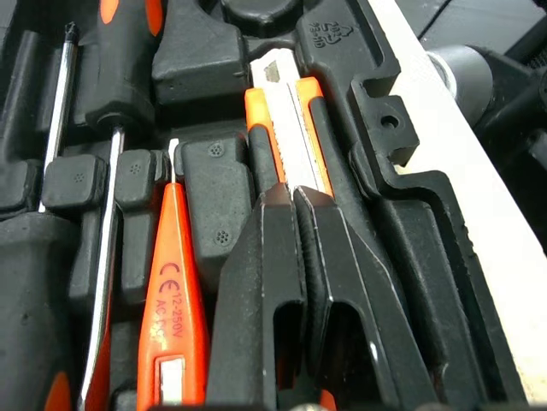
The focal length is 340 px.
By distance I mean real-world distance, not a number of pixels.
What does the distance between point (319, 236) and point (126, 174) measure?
7.2 centimetres

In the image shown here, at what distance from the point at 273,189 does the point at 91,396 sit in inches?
2.78

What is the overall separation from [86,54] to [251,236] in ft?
0.413

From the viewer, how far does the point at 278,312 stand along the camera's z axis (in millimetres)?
57

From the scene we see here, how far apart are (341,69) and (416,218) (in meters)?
0.059

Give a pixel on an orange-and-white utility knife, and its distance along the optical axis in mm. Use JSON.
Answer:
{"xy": [287, 128], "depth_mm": 113}

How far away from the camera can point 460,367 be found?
0.078m

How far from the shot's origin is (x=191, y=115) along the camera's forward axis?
13.3 cm

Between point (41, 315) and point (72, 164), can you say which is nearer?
point (41, 315)

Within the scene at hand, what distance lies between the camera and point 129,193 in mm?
106

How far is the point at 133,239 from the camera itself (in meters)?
0.104

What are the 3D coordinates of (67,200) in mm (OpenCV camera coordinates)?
(-65, -1, 105)

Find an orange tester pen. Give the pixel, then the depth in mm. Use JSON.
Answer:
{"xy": [167, 266], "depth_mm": 95}

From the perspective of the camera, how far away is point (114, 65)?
0.399 feet

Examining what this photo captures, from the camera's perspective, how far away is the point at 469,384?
0.077 metres

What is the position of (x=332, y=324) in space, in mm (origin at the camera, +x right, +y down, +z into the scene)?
(10, 22, 60)

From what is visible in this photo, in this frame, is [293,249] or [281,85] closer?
[293,249]

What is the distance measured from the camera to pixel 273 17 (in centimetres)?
13.7

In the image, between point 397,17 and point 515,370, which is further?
point 397,17
